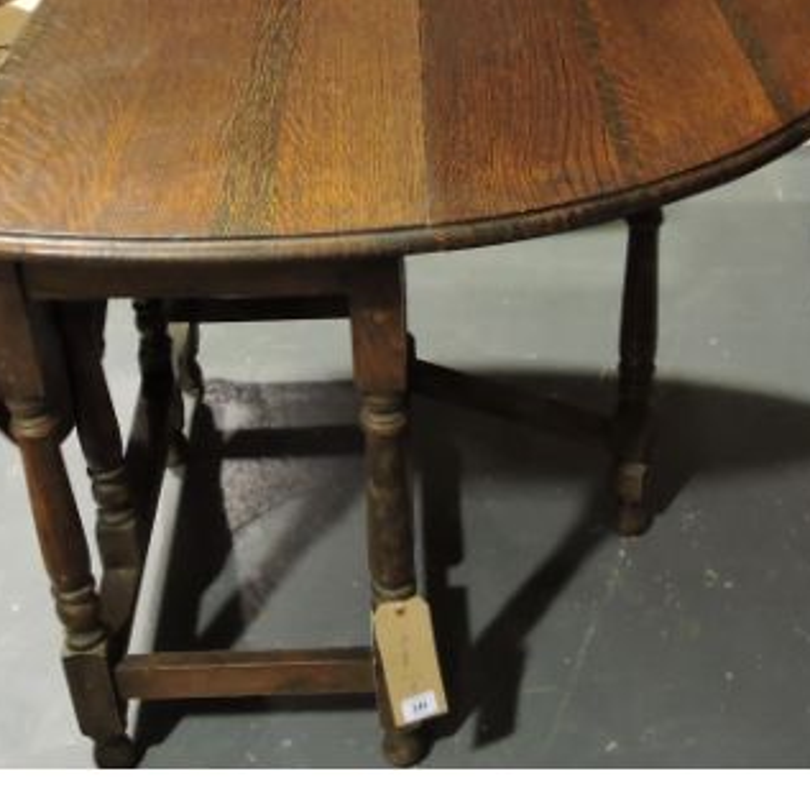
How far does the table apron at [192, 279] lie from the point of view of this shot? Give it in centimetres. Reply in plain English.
Relative to the camera, the table apron at [192, 279] sits at a depth of 192.8 centimetres.
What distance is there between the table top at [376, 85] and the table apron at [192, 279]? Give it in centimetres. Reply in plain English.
As the crow flies, the table top at [376, 85] to the table apron at [192, 279] is 33.1 centimetres.
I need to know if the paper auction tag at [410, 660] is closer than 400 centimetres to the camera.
yes
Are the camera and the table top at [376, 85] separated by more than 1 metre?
yes
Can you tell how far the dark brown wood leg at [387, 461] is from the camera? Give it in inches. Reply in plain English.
In camera coordinates, the dark brown wood leg at [387, 461] has a depth of 82.8 inches.
